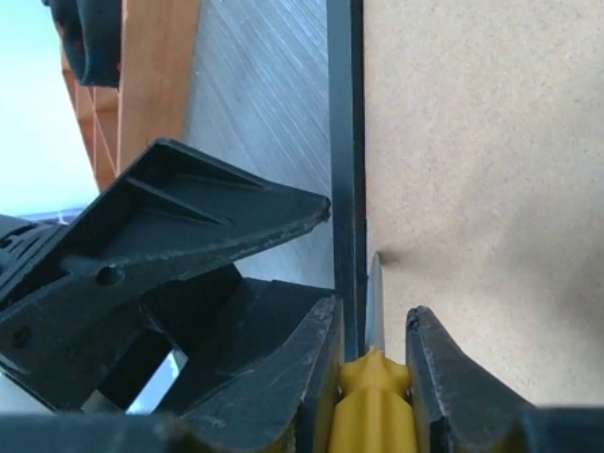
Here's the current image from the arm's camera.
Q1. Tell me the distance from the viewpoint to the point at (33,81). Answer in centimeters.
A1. 78.1 centimeters

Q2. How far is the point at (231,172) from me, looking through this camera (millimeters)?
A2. 236 millimeters

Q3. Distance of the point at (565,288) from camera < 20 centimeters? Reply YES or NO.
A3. YES

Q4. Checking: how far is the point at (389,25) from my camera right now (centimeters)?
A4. 19.3 centimeters

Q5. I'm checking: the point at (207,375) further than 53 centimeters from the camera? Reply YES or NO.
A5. NO

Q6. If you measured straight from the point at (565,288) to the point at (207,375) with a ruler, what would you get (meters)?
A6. 0.174 meters

